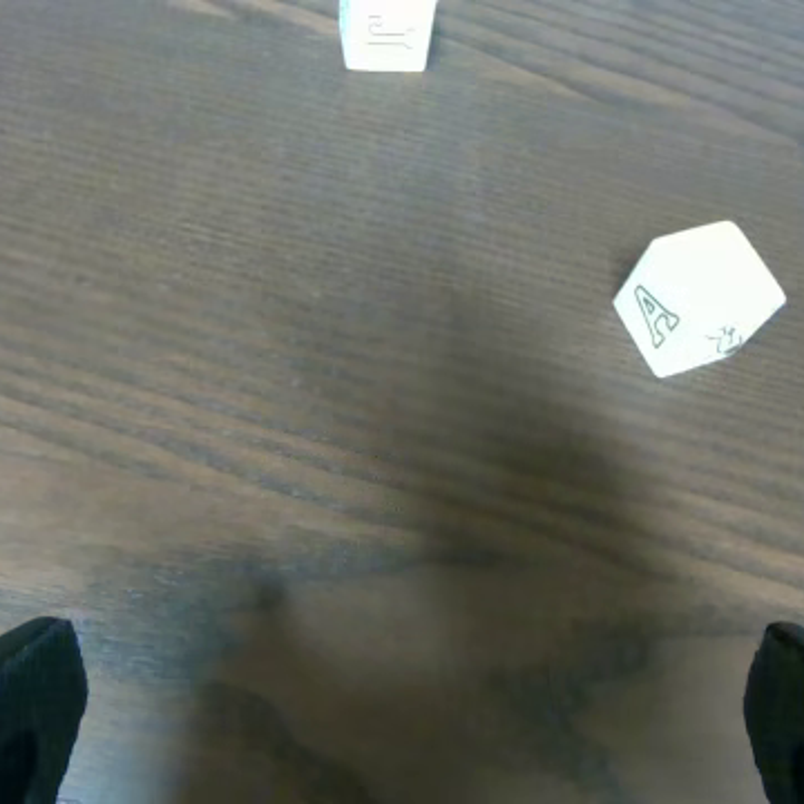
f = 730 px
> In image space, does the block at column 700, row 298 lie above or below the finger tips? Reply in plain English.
In the photo, the block at column 700, row 298 is above the finger tips.
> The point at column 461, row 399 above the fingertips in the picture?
Yes.
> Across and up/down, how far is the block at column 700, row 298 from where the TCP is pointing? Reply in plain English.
For the TCP to aim directly at the block at column 700, row 298, the required in-plane correction is 7.9 cm to the right and 1.2 cm up.
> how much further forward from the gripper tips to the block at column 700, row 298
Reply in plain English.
Ignoring sideways offset, the block at column 700, row 298 is ahead of the fingertips along the approach axis by 11.7 cm.
